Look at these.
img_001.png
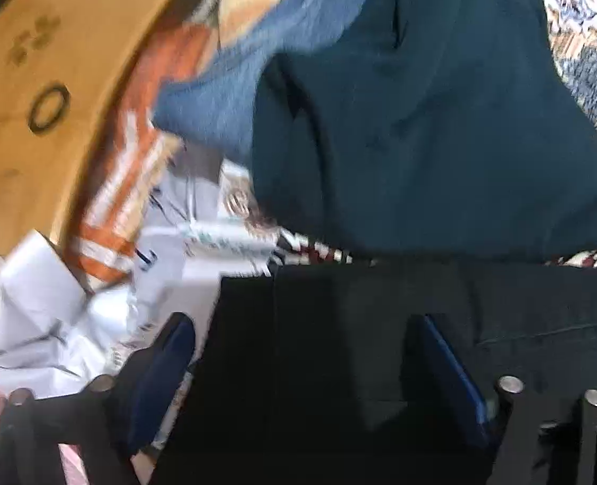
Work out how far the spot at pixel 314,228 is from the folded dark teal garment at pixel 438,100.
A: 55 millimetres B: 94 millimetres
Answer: B: 94 millimetres
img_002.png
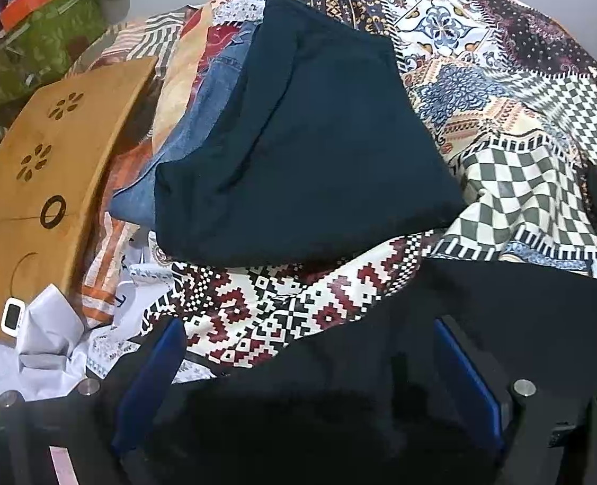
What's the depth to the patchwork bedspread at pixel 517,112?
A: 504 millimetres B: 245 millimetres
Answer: B: 245 millimetres
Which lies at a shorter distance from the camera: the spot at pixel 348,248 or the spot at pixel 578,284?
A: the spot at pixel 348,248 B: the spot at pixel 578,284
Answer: B: the spot at pixel 578,284
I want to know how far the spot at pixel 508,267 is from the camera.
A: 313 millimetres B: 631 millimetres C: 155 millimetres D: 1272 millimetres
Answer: C: 155 millimetres
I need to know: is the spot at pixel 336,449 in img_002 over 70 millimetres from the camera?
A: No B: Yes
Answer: B: Yes
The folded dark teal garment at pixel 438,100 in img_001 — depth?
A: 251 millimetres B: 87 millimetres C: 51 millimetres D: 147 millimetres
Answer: D: 147 millimetres
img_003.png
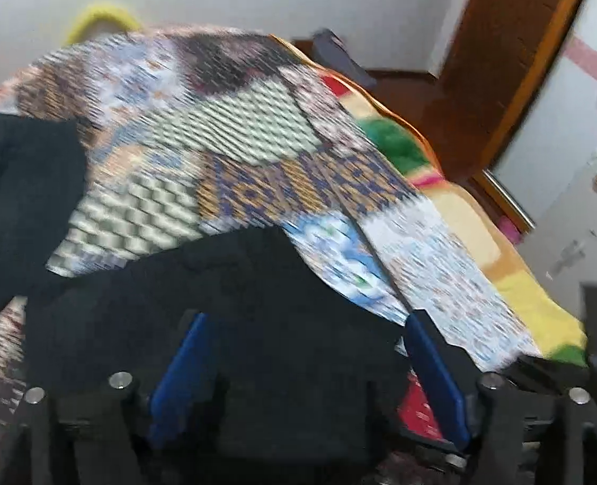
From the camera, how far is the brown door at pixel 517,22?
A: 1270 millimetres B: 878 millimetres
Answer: A: 1270 millimetres
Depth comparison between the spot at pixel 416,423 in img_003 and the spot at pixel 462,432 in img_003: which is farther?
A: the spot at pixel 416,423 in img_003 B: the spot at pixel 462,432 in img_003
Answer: A: the spot at pixel 416,423 in img_003
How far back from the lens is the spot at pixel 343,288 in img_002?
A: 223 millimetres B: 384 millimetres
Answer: A: 223 millimetres
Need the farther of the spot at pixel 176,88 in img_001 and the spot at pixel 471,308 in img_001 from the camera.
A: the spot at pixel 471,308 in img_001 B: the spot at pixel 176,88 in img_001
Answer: B: the spot at pixel 176,88 in img_001
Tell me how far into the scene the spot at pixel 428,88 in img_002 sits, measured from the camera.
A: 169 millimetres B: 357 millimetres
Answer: B: 357 millimetres
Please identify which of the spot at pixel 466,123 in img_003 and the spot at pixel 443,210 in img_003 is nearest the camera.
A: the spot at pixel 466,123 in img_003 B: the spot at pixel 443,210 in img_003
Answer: B: the spot at pixel 443,210 in img_003
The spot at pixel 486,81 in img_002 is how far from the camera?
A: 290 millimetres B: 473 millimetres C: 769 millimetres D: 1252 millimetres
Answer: A: 290 millimetres
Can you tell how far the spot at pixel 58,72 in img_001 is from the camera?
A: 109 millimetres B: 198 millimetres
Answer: B: 198 millimetres
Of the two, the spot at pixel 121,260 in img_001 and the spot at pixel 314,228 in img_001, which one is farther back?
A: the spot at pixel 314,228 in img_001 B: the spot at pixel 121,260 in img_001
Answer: B: the spot at pixel 121,260 in img_001
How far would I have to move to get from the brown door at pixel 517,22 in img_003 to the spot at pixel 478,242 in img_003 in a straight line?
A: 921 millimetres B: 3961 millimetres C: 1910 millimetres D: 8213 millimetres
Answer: C: 1910 millimetres
